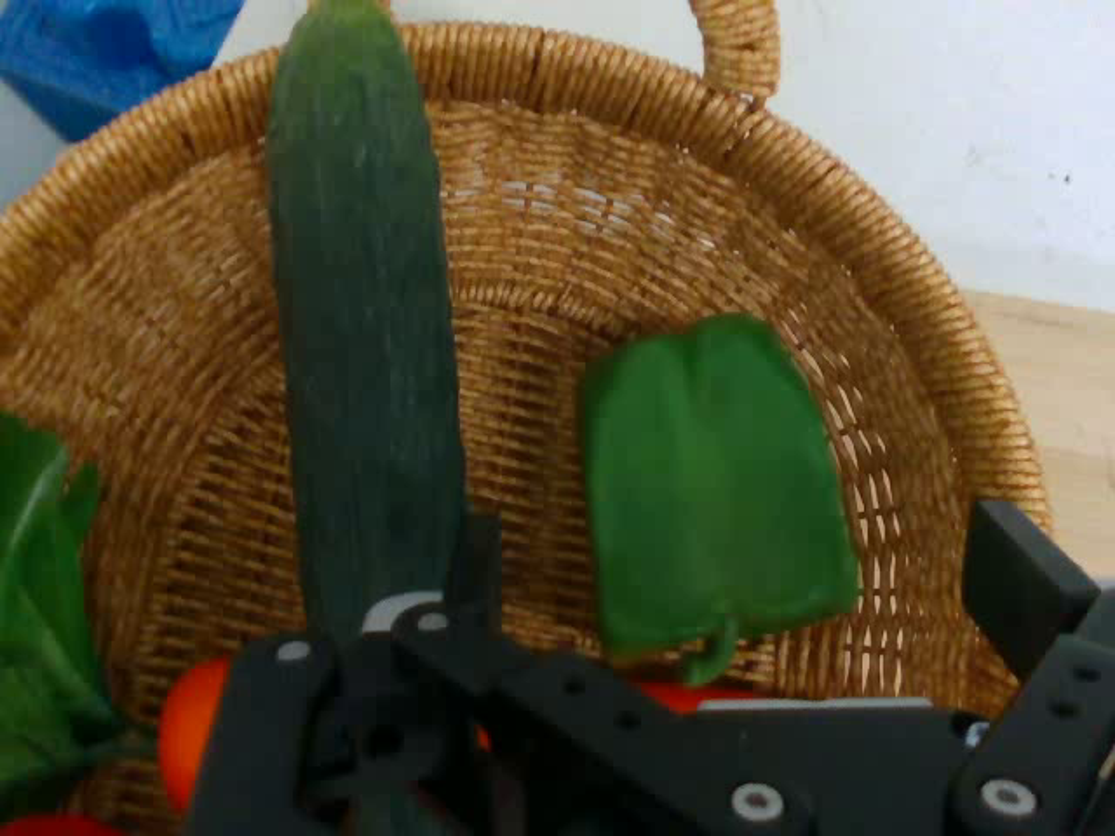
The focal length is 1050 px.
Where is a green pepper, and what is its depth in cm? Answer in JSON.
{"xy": [722, 540], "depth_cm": 23.4}
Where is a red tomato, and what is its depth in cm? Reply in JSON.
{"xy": [192, 704], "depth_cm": 25.4}
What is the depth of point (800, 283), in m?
0.279
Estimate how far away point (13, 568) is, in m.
0.263
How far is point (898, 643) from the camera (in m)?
0.269
